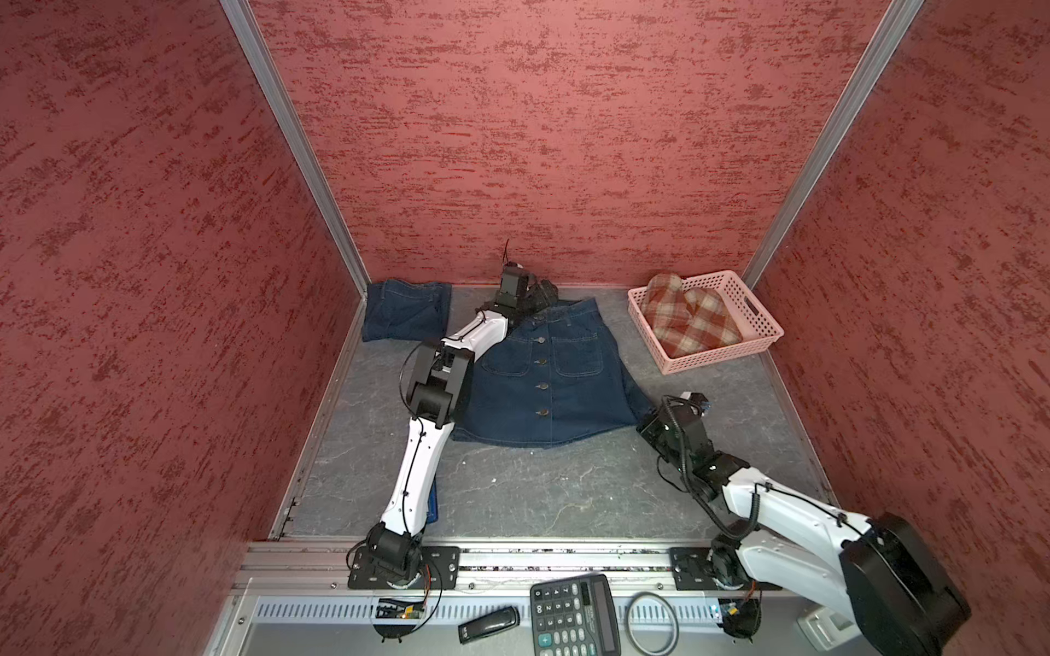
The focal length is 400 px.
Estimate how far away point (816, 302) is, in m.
0.97
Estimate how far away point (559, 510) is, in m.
0.82
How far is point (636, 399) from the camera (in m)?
0.95
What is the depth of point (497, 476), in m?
0.87
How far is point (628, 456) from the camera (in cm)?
90.4
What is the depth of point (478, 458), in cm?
89.4
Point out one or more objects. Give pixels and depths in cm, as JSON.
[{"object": "red cloth in basket", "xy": [682, 321], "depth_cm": 107.1}]
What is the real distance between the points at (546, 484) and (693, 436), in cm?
35.1
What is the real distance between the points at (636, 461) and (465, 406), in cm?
44.1
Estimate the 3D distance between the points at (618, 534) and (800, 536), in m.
0.36
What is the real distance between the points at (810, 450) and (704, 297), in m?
0.47
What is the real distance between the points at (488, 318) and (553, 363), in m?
0.31
